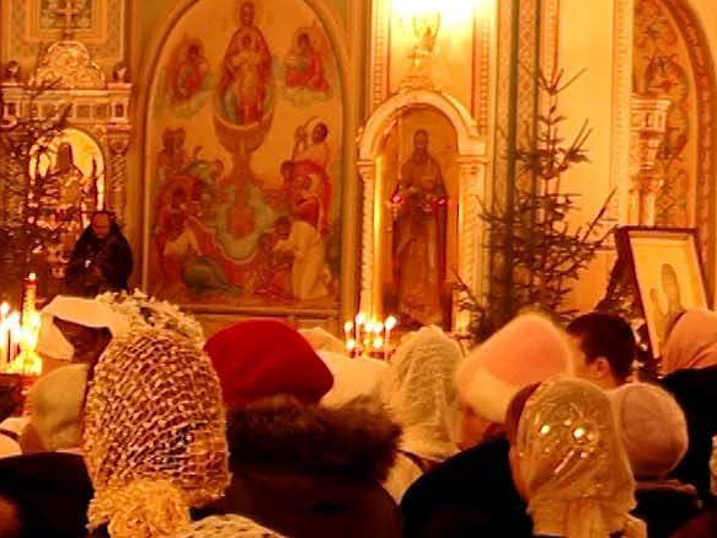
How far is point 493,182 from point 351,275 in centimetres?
181

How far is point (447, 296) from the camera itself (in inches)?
674

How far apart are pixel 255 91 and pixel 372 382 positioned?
39.6 feet

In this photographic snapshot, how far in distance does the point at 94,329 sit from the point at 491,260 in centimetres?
1158

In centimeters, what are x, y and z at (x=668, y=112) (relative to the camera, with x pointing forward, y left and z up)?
(2052, -299, 152)

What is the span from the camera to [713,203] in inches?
812

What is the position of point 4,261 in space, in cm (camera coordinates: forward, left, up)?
(1866, 330, 8)

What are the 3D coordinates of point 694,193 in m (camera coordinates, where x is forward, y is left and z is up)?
(20.68, -3.26, 0.73)

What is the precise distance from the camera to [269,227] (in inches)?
739

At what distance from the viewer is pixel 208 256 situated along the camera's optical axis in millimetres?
19234

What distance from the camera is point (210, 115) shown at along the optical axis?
19.2 meters

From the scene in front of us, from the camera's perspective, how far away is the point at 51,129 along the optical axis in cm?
1910

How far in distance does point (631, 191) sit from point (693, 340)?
39.8 feet

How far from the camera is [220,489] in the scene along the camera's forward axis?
9.93 ft

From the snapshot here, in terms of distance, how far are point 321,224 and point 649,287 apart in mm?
3044

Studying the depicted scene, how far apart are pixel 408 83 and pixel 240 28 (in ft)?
7.33

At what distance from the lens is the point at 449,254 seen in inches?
674

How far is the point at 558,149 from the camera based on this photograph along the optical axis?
16.9 metres
